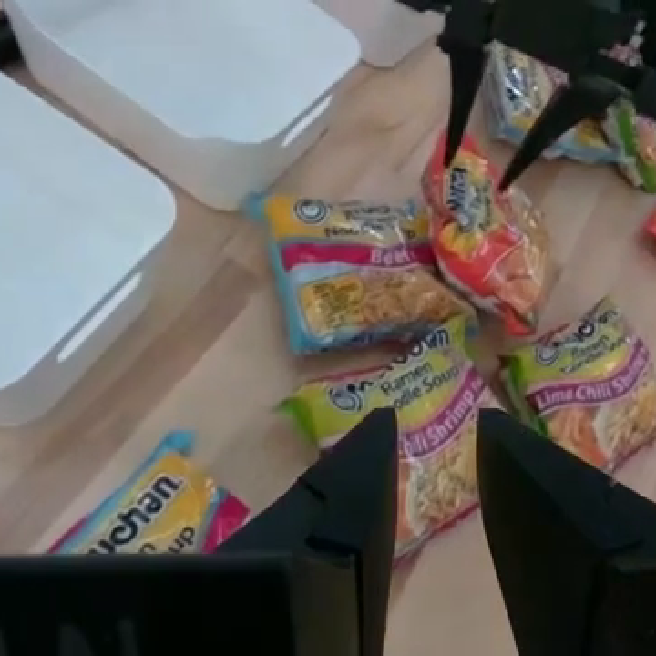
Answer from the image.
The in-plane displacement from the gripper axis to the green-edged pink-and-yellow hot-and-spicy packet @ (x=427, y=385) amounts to 15 millimetres right and 89 millimetres down.
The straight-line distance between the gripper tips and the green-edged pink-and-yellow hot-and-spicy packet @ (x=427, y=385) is 233 millimetres.
